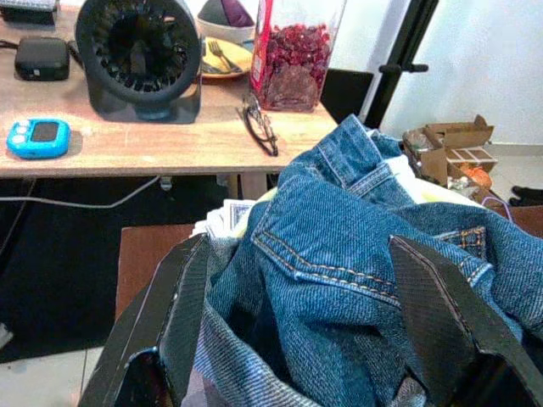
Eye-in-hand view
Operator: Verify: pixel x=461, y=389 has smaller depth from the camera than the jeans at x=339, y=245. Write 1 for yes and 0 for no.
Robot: 1
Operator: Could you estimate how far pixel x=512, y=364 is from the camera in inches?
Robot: 2.5 inches
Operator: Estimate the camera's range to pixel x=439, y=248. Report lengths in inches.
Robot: 4.9 inches
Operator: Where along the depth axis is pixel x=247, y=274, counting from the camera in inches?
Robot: 6.7 inches
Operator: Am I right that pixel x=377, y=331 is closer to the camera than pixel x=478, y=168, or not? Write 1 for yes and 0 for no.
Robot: 1
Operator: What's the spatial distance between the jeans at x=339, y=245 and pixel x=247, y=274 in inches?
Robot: 2.1 inches
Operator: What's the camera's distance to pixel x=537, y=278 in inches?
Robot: 5.1 inches
